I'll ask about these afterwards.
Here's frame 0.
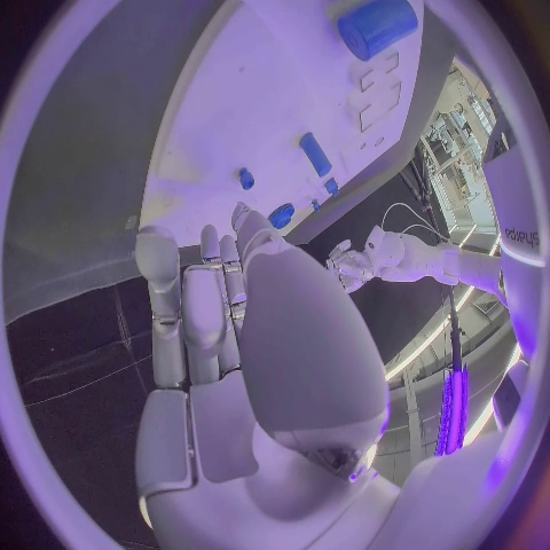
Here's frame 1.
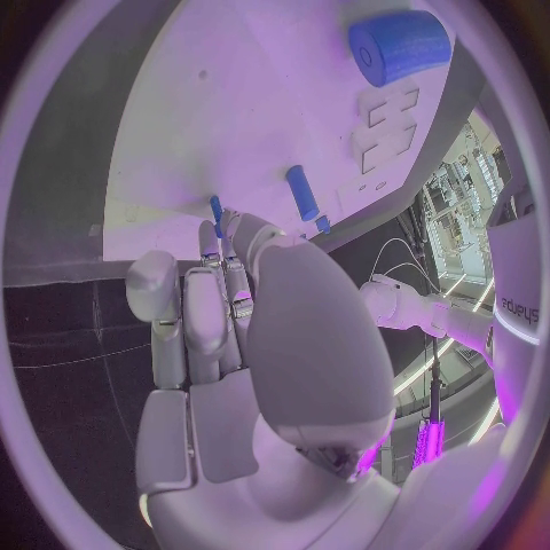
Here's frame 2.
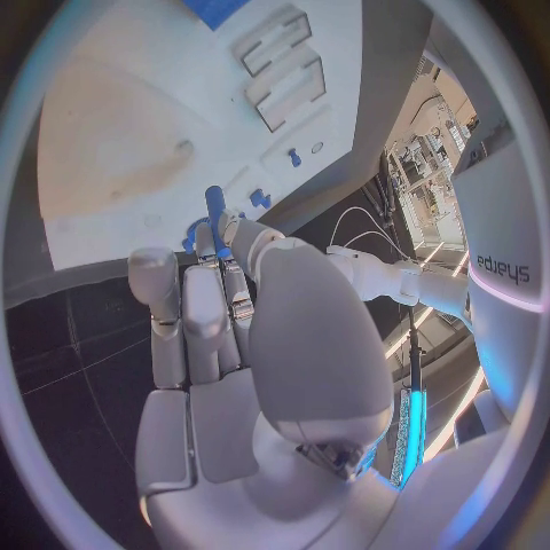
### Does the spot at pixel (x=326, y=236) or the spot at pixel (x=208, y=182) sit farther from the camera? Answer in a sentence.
The spot at pixel (x=326, y=236) is the more distant one.

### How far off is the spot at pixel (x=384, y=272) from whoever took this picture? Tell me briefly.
About 358 millimeters.

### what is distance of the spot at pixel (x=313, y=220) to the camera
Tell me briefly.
725 millimeters or so.

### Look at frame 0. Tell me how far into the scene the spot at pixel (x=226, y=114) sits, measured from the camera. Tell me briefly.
About 85 millimeters from the camera.

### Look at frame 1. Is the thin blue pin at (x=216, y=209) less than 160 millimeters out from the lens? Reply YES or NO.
YES

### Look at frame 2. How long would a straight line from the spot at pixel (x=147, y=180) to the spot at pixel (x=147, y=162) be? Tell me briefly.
About 22 millimeters apart.

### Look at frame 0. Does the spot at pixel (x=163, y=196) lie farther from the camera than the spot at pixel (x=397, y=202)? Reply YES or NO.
NO

